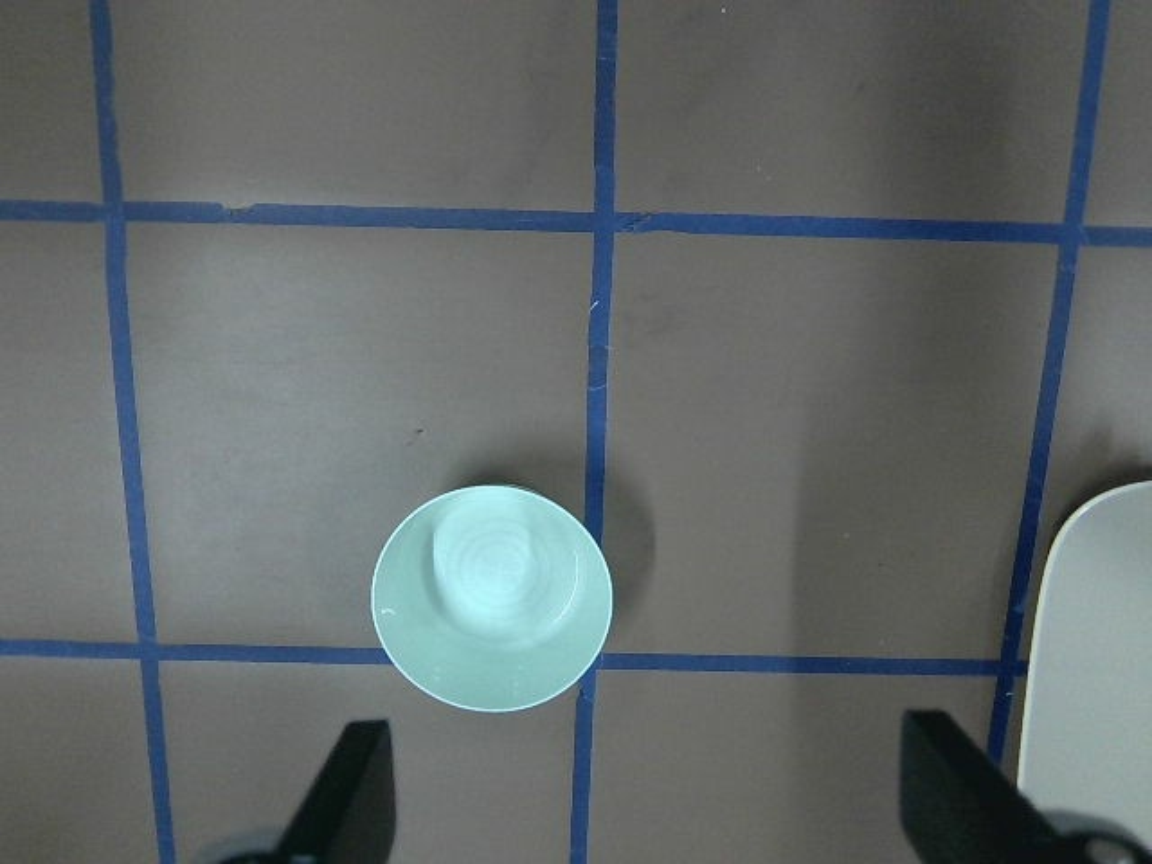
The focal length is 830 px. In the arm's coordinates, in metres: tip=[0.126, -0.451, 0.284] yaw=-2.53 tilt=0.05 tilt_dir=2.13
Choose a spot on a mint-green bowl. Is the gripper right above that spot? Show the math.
Mint-green bowl: pixel (490, 584)
Spot straight below the gripper: (605, 465)
Error right in the image ≈ -0.063 m
Error up in the image ≈ -0.065 m
Image right, in the arm's axes = (cos(yaw), sin(yaw)) = (cos(-2.53), sin(-2.53)) = (-0.819, -0.574)
Image up, in the arm's axes = (-sin(yaw), cos(yaw)) = (0.574, -0.819)
Move = error right * image right + error up * image up = -0.063 * (-0.819, -0.574) + (-0.065) * (0.574, -0.819) = (0.014, 0.089) m
New position = tip + move = (0.126, -0.451) + (0.014, 0.089) = (0.140, -0.362) m
Length of the move = sqrt(0.014^2 + 0.089^2) = 0.090 m
Lined up (within 0.02 m)? 0.090 >= 0.02, so no
